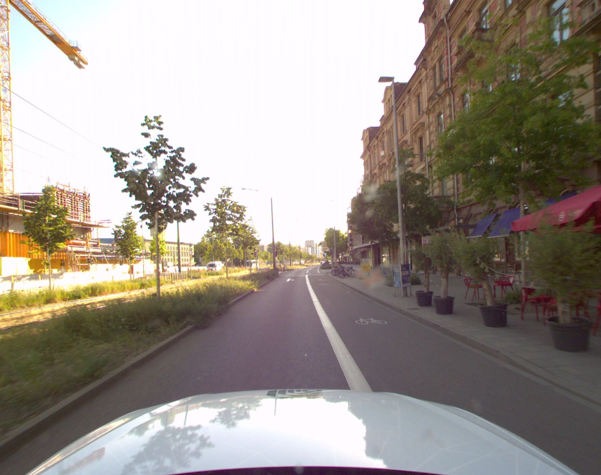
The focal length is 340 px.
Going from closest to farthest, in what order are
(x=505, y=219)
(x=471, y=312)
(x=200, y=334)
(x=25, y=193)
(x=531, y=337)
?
(x=531, y=337)
(x=200, y=334)
(x=471, y=312)
(x=505, y=219)
(x=25, y=193)

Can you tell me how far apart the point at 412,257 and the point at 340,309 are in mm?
2810

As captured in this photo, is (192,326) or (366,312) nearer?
(192,326)

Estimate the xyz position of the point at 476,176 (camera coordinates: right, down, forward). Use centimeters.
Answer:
(487, -165, 972)

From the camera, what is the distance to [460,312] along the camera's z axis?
8.75m

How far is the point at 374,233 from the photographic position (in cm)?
2718

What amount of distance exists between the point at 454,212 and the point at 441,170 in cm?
1417

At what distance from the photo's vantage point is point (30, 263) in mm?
32219

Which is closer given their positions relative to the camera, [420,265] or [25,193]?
[420,265]

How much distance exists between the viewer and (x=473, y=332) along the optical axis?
650 cm

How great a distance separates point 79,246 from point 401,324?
4098 cm

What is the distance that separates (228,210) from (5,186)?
51.4 m

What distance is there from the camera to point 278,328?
791 cm

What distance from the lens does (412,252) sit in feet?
35.1

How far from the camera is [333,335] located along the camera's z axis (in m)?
7.11

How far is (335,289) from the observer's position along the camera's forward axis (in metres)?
19.2

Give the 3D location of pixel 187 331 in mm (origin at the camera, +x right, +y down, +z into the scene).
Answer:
(-2452, 2022, 7155)

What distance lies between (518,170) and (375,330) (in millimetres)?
6196

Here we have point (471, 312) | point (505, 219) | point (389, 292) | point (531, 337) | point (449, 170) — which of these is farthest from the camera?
point (505, 219)

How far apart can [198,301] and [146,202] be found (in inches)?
122

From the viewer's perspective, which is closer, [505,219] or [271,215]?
[505,219]

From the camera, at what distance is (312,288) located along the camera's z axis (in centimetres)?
2025

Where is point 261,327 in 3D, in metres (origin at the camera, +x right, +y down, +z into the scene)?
(-0.95, 2.14, 8.06)
